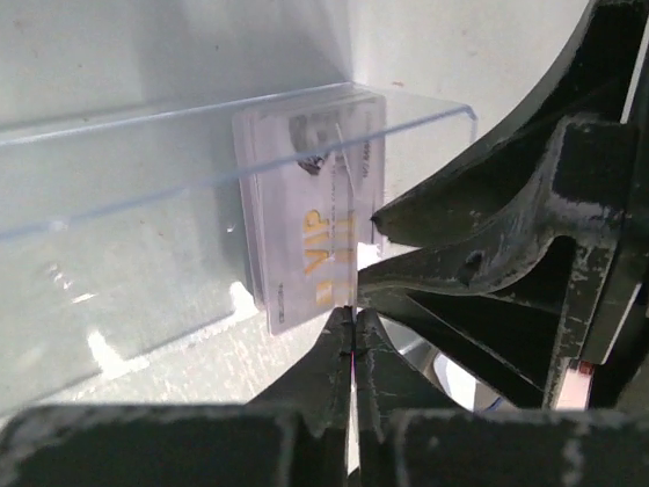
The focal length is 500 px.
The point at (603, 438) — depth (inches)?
1.2 inches
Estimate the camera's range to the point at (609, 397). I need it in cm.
11.2 centimeters
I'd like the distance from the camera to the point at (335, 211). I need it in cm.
20.1 centimeters
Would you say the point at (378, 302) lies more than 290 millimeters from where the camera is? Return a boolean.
False
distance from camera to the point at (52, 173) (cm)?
15.4 centimeters
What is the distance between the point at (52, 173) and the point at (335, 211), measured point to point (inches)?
3.8 inches
